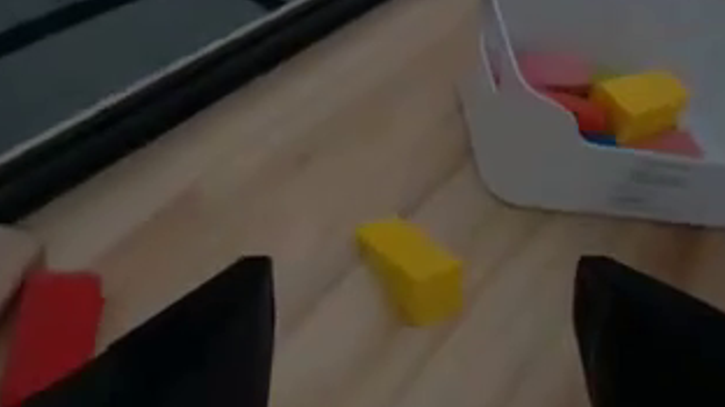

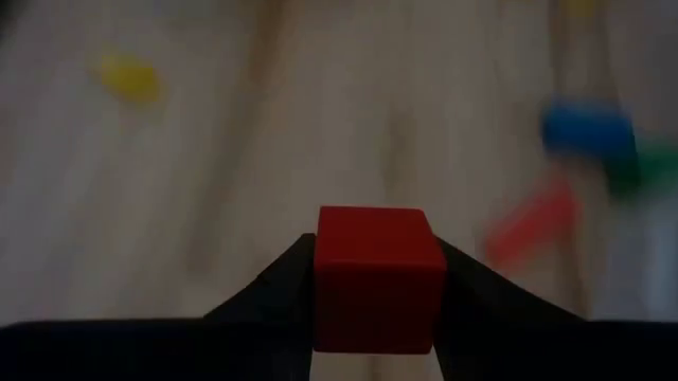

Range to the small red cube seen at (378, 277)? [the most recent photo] 8.1cm
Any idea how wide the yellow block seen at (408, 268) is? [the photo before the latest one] 3.6cm
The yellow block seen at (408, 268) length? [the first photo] 5.8cm
